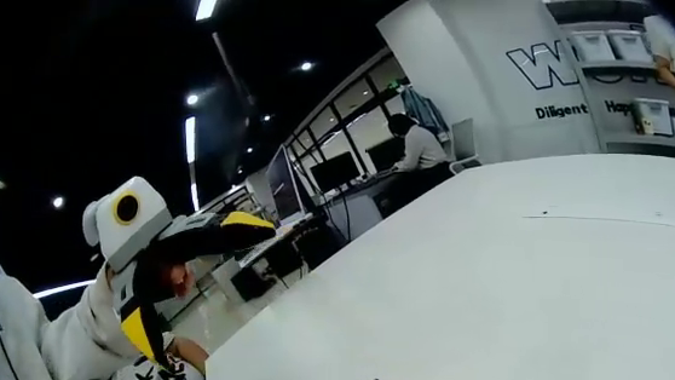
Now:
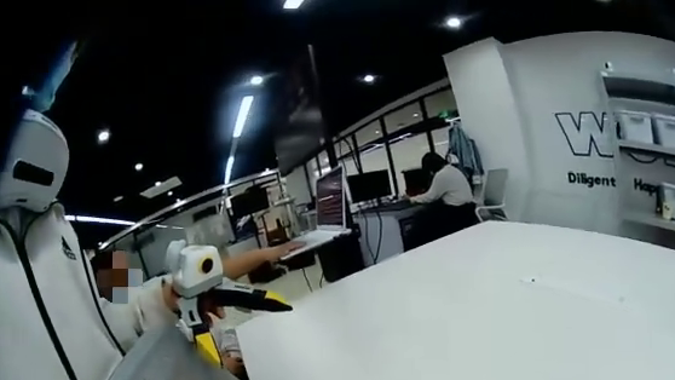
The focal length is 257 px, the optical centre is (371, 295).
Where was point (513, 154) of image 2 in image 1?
[474, 103]
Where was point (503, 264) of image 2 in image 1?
[501, 204]
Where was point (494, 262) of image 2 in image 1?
[488, 204]
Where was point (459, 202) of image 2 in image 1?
[435, 161]
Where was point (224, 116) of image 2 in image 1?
[174, 145]
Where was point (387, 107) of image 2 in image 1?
[334, 91]
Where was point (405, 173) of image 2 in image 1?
[369, 151]
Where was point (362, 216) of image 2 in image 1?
[335, 203]
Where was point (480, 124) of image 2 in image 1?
[432, 81]
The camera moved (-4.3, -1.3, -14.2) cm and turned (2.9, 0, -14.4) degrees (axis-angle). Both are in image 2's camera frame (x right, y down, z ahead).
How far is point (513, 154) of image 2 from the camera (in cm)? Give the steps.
In image 1: (474, 103)
Lens distortion: too large to triangulate
Estimated depth ≈ 191.3 cm
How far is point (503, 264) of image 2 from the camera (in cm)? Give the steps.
In image 1: (501, 204)
Lens distortion: too large to triangulate
Estimated depth ≈ 62.1 cm
